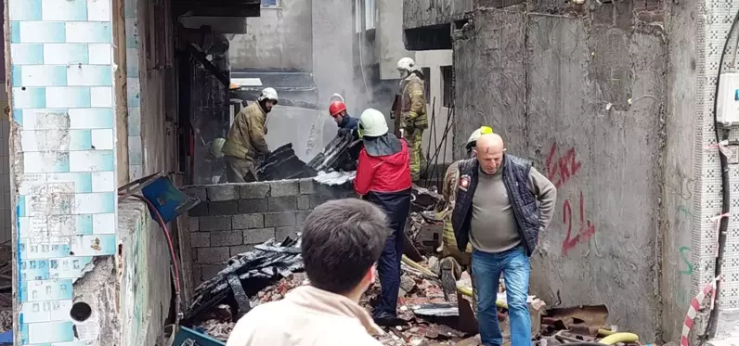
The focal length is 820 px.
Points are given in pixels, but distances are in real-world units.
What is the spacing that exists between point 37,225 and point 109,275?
0.45 metres

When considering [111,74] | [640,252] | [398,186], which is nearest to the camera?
[111,74]

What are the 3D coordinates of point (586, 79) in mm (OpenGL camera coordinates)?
(1958, 847, -7410)

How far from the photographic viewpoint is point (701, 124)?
569 cm

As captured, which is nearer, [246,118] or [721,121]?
[721,121]

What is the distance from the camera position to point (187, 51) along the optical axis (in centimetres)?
1270

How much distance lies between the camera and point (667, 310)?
624cm

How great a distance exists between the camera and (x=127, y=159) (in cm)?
579

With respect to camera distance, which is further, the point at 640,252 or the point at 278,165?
the point at 278,165

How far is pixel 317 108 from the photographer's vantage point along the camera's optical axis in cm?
2822

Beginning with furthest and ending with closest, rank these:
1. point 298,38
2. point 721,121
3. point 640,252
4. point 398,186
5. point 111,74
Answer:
point 298,38 → point 398,186 → point 640,252 → point 721,121 → point 111,74

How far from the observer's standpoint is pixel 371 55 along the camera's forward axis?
28391 mm

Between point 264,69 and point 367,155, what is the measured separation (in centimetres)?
2505

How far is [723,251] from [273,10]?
93.6 ft

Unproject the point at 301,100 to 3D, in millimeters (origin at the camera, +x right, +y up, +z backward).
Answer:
(-2478, 2629, -29797)

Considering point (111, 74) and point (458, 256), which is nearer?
point (111, 74)

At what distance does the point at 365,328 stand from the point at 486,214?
162 inches

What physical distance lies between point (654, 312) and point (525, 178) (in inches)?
58.9

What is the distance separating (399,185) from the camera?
26.8ft

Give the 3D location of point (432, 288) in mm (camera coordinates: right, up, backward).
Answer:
(717, -1327, -9383)

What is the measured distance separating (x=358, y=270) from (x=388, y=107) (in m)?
24.0

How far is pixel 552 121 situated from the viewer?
8203 mm

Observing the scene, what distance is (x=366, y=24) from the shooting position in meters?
29.9
